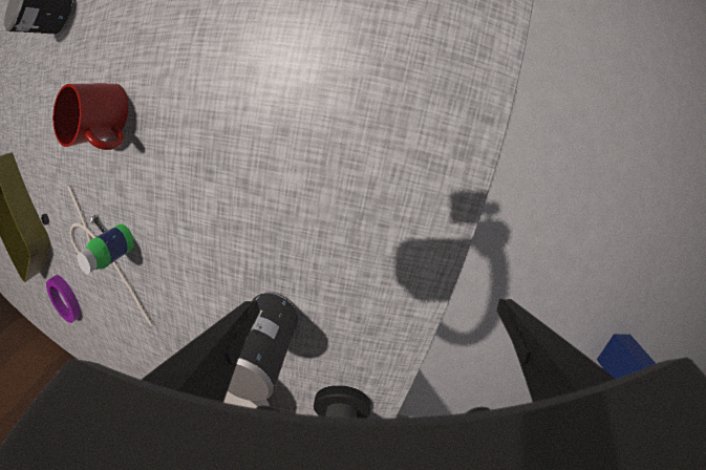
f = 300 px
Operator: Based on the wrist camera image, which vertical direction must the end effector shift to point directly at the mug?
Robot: It's up.
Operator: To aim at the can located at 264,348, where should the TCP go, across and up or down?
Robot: You'd go 0.112 m to the left and 0.146 m down.
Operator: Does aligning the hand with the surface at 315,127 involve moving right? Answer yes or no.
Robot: no
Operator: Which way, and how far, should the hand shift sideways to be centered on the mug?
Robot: Roughly 0.316 m to the left.
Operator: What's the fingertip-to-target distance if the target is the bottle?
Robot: I'd put it at 0.388 m.
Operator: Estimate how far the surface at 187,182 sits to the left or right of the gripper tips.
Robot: Around 0.225 m to the left.
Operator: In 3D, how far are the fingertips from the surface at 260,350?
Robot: About 0.214 m.
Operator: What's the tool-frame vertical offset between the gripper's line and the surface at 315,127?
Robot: Go 0.051 m up.
